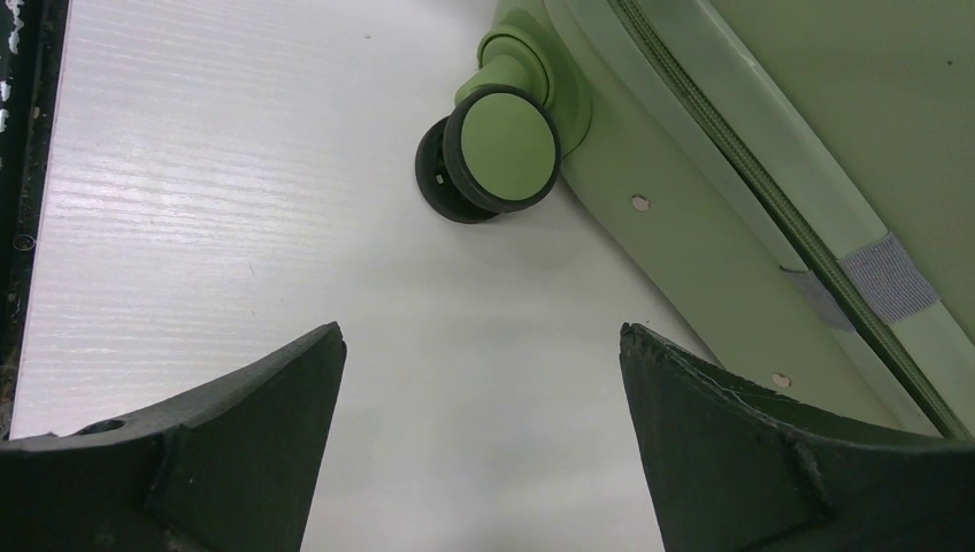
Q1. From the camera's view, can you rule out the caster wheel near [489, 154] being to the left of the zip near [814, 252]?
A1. No

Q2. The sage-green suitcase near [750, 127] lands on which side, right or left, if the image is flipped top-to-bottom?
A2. Right

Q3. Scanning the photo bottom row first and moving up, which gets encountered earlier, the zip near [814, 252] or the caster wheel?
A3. The zip

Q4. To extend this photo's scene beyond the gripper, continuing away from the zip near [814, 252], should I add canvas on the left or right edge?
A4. Left

